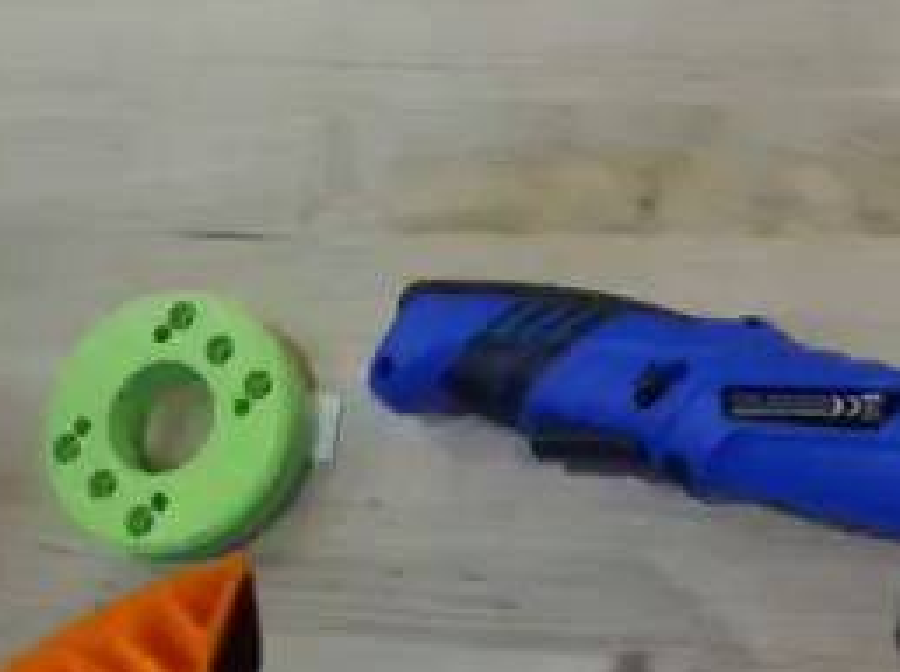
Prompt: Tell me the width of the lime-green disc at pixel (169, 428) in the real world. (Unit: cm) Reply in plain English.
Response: About 9.1 centimeters.

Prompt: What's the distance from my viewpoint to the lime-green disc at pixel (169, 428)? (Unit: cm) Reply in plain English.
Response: Its depth is about 43.1 centimeters.

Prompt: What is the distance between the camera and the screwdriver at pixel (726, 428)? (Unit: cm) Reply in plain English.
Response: It's about 33.3 centimeters away.

